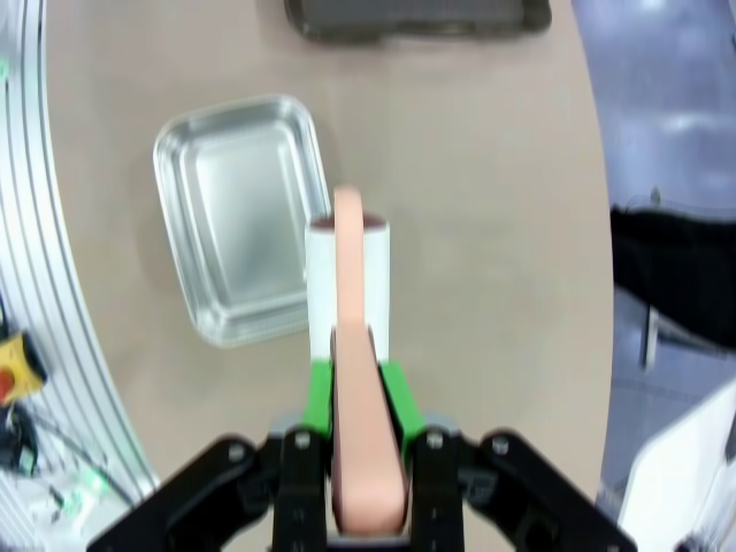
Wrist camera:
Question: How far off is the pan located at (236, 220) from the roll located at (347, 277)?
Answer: Approx. 22.4 cm

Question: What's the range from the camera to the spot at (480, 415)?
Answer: Approx. 46.3 cm

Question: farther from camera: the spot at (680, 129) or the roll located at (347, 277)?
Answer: The spot at (680, 129)

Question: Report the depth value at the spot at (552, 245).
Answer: Approx. 44.2 cm

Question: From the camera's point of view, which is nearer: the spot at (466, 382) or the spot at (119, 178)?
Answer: The spot at (119, 178)

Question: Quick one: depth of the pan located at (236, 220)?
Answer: Approx. 35.8 cm

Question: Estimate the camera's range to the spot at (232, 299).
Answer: Approx. 36.9 cm

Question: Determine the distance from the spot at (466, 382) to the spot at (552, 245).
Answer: Approx. 18.3 cm

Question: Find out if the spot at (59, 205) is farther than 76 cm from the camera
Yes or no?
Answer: No

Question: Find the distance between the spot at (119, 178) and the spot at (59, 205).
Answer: Approx. 20.5 cm

